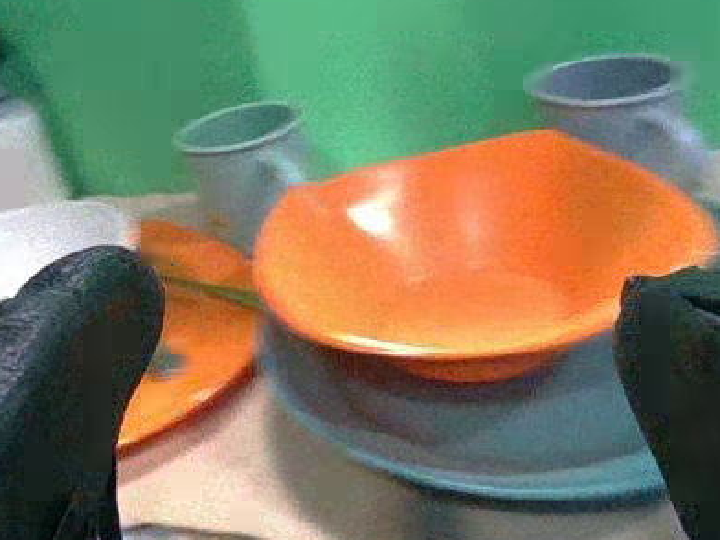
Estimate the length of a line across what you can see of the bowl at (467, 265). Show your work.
Physical size ≈ 17.7 cm
Opposite edges: (272, 310), (705, 212)
Size in the image = √((705 - 272)² + (310 - 212)²) = 444 px
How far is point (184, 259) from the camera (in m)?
0.47
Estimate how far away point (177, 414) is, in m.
0.33
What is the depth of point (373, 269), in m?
0.38
